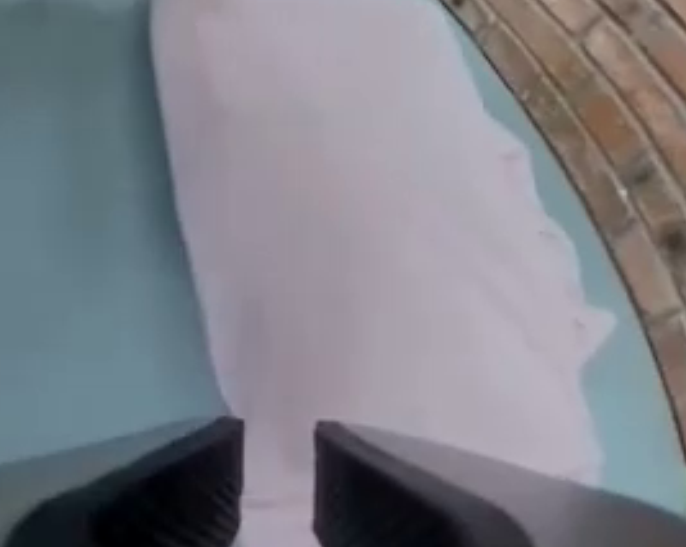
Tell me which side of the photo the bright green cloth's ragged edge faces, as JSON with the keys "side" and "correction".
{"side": "right", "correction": "The cloth is a pale pinkish white, not bright green."}
Depth estimate for point (42, 340), please. Tell me briefly.
The z-distance from the camera to point (42, 340) is 13.0 centimetres.
is point (355, 134) closer than 50 centimetres to the camera
(Y/N)
Y
Between the spot at (340, 165) and point (109, 270), which is nearer the lens? Answer in a sentence.
Of point (109, 270) and the spot at (340, 165), nearest the camera position is point (109, 270).
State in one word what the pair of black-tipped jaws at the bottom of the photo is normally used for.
Gripping
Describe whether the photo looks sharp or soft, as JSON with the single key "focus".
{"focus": "soft"}
